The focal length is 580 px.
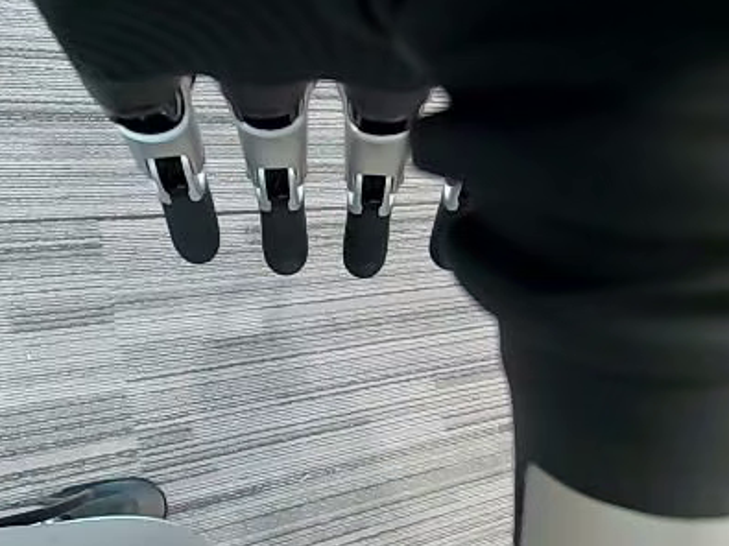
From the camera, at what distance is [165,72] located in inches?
3.68

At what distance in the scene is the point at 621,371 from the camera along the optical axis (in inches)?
2.43

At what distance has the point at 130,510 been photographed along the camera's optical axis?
528 mm

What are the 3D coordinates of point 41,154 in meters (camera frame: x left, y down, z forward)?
(0.322, -0.115, 0.598)

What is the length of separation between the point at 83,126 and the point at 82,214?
3.76 inches

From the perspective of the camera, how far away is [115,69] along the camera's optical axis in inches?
3.69

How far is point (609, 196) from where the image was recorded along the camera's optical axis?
2.22 inches

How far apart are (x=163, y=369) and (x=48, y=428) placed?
0.382 ft

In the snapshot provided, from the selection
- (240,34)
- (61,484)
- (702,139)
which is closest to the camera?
(702,139)

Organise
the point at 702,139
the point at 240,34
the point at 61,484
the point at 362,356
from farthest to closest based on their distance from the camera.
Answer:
the point at 362,356, the point at 61,484, the point at 240,34, the point at 702,139

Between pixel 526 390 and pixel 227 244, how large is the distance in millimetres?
599

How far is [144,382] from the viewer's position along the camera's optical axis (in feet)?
1.862

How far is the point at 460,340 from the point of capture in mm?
731

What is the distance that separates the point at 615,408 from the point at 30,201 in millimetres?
632

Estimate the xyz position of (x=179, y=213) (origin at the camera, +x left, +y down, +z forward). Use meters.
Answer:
(0.052, -0.016, 0.165)

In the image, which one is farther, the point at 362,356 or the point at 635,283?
the point at 362,356

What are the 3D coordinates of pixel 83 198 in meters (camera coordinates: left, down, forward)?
(0.284, -0.072, 0.600)

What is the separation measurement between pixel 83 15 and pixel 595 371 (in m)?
0.082

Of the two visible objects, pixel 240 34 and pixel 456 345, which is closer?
pixel 240 34

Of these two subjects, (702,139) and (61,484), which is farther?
(61,484)

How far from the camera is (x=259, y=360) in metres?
0.615

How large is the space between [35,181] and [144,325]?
6.79 inches

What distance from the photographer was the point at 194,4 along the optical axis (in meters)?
0.080
